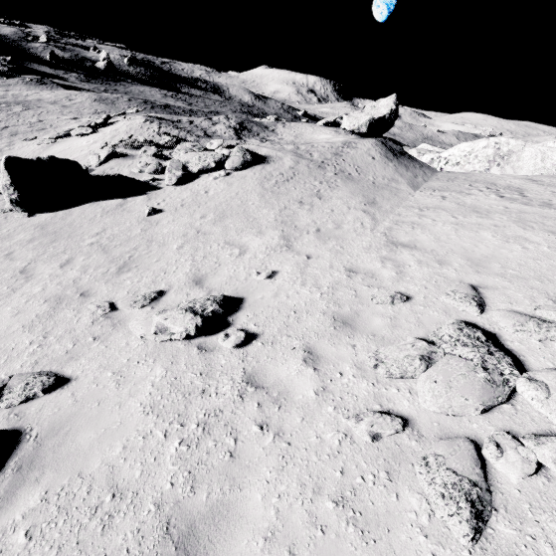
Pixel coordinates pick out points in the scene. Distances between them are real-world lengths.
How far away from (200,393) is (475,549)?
12.6 feet

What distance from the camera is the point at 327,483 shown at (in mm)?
3804

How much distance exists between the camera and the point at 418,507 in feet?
11.4

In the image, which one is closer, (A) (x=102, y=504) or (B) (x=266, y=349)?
(A) (x=102, y=504)

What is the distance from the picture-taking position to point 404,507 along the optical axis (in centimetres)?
349

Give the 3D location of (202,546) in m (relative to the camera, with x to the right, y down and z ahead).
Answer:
(-0.78, 2.77, 3.45)

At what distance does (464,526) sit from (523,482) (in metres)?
0.93

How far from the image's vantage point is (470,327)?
541 cm

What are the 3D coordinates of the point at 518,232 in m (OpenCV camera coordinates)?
(7.05, -1.35, 9.09)

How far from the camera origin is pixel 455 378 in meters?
4.56

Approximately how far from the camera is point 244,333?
6.20 meters

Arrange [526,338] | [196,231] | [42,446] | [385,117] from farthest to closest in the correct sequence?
[385,117] > [196,231] > [526,338] > [42,446]

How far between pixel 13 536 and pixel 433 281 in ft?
26.0

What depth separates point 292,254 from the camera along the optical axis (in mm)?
9195

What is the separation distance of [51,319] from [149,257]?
321cm

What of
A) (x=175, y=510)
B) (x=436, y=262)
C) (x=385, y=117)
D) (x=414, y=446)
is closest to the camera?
(x=175, y=510)

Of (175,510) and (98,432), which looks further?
(98,432)

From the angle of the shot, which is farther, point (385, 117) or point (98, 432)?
point (385, 117)

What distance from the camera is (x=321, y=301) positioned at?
7.09 metres

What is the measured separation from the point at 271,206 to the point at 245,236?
2.76 m

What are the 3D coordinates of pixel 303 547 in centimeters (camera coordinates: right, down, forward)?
(26, 269, 332)

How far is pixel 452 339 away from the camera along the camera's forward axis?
17.1 feet

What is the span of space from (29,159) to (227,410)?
1388 cm
